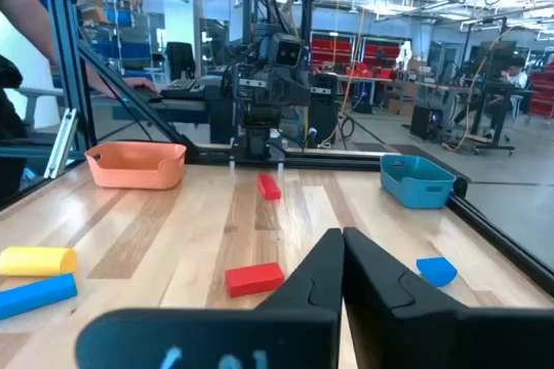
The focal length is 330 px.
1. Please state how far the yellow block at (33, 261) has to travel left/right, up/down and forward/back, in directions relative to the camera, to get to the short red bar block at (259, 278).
Right by 23.0 centimeters / down by 2.2 centimeters / forward by 2.3 centimeters
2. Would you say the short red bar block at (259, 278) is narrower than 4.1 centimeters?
Yes
